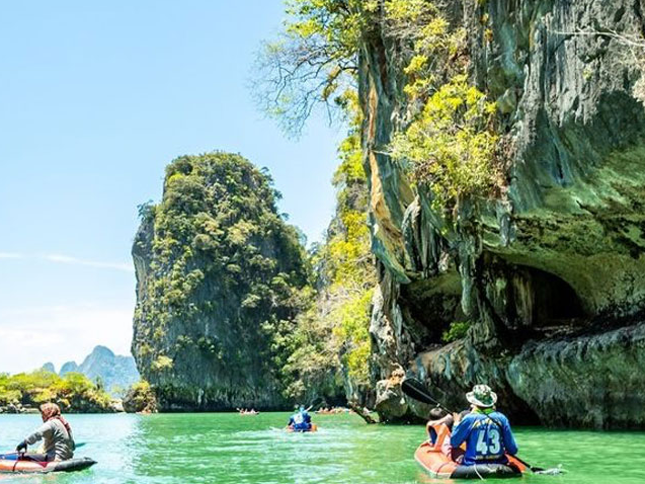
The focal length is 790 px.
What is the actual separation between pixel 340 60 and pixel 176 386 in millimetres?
52528

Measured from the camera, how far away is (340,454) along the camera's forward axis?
14850mm

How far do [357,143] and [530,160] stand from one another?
49.3 feet

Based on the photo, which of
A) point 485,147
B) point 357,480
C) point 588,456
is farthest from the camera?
point 485,147

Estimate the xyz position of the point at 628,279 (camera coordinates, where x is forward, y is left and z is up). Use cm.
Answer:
(1774, -677, -84)

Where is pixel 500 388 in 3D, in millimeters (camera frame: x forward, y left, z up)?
(21392, -4787, -3934)

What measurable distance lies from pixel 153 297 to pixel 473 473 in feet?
229

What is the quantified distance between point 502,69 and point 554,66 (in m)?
2.32

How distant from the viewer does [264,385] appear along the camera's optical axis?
7395cm

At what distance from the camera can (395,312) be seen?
25.8 meters

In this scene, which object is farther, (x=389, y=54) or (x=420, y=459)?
(x=389, y=54)

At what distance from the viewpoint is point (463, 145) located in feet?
53.2

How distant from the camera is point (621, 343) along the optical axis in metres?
16.7

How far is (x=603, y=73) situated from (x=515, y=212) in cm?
437

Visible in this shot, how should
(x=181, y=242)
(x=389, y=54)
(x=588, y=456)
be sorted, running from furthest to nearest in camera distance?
(x=181, y=242) > (x=389, y=54) > (x=588, y=456)

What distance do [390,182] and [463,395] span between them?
672cm

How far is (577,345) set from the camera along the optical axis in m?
17.9

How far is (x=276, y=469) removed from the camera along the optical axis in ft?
40.3

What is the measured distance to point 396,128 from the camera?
2010 centimetres

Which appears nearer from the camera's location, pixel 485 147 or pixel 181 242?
pixel 485 147

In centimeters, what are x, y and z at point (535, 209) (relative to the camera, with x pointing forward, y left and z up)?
(1536, -408, 63)

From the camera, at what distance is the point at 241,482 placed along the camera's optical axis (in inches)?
413

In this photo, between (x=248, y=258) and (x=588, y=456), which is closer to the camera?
(x=588, y=456)
